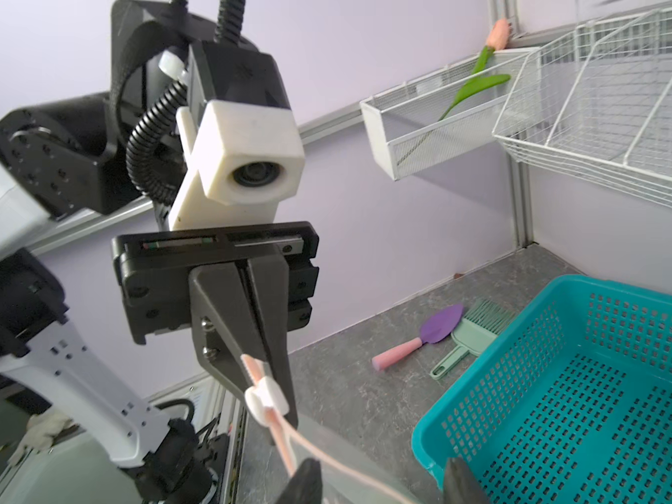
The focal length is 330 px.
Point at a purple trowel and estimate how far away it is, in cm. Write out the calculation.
Position in the image: (437, 328)
Edges: (377, 370), (462, 310)
Size in pixels = sqrt((462 - 377)^2 + (370 - 310)^2) = 104 px
Physical size: about 20.8 cm
Depth = focal length * physical size / size in pixels = 330 * 20.8 / 104 = 66.0 cm
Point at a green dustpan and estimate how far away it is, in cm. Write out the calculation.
Position in the image: (486, 319)
Edges: (433, 378), (499, 305)
Size in pixels = sqrt((499 - 433)^2 + (378 - 305)^2) = 98 px
Physical size: about 18.7 cm
Depth = focal length * physical size / size in pixels = 330 * 18.7 / 98 = 63.0 cm
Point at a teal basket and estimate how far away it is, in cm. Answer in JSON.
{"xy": [622, 421], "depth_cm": 42.2}
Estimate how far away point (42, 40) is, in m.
0.508
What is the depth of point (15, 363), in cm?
34.1
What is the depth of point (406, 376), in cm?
60.3
